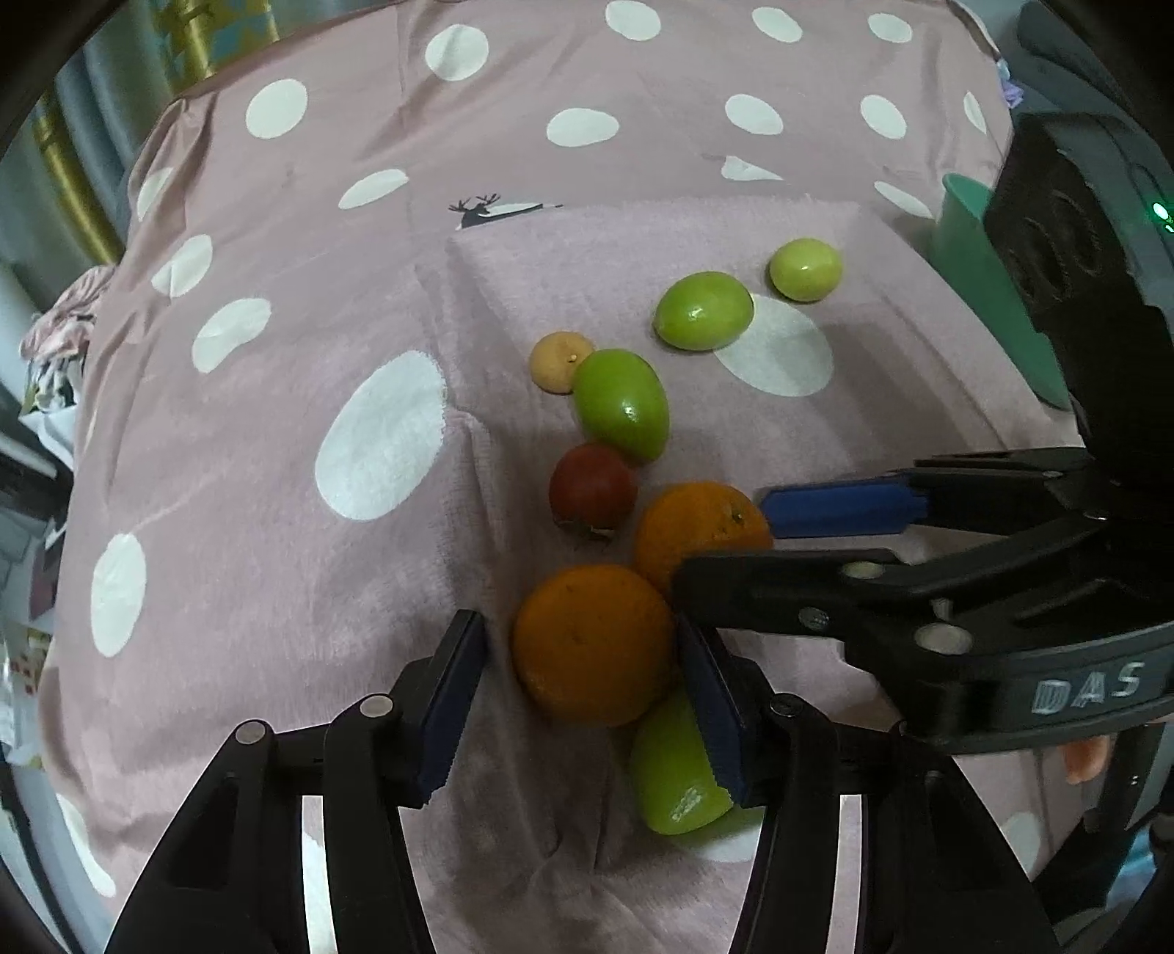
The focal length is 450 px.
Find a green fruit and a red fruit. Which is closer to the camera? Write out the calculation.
Green fruit: at (672, 773), depth ~ 9.5 cm
Red fruit: at (593, 486), depth ~ 14.5 cm
Compare the depths: 9.5 < 14.5
Closer to the camera: green fruit
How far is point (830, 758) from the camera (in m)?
0.057
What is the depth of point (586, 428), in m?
0.162
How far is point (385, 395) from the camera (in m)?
0.164
